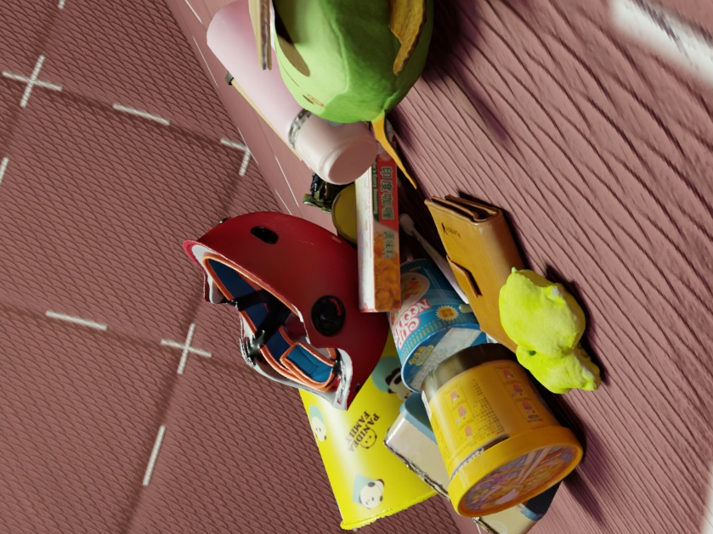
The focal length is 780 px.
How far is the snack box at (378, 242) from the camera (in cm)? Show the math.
Edge pixels: (380, 151), (385, 312)
Physical size ~ 15.2 cm
Size in the image = sqrt((385 - 380)**2 + (312 - 151)**2) = 161 px
Depth = focal length * physical size / size in the image = 780 * 15.2 / 161 = 73.6 cm
